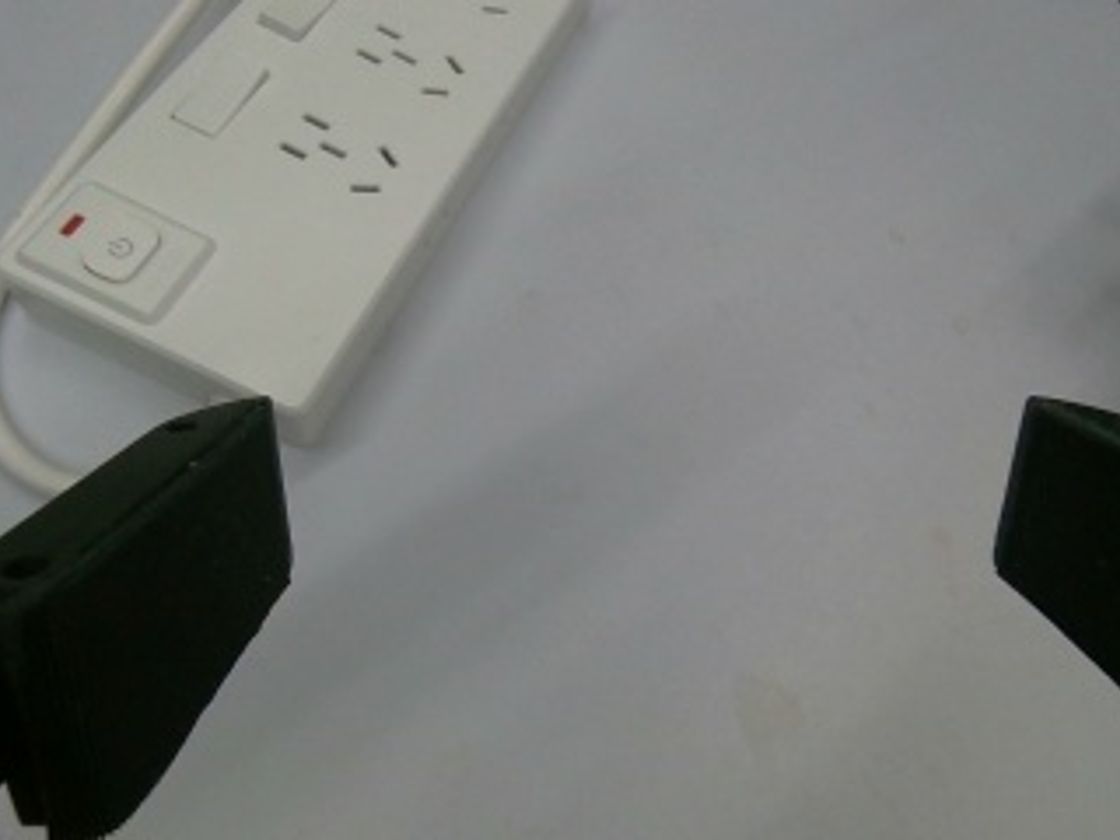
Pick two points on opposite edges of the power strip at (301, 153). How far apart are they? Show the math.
Physical size ≈ 8.7 cm
Opposite edges: (176, 75), (437, 238)
Size in the image = √((437 − 176)² + (238 − 75)²) = 308 px
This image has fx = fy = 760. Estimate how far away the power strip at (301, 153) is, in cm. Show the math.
Depth = focal length × physical size ÷ size in the image = 760 × 8.7 ÷ 308 = 21.5 cm
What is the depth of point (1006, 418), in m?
0.28
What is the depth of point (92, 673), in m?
0.06
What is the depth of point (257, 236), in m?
0.20
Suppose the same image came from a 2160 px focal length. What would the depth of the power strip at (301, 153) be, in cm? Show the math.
Depth = focal length × physical size ÷ size in the image = 2160 × 8.7 ÷ 308 = 61.0 cm
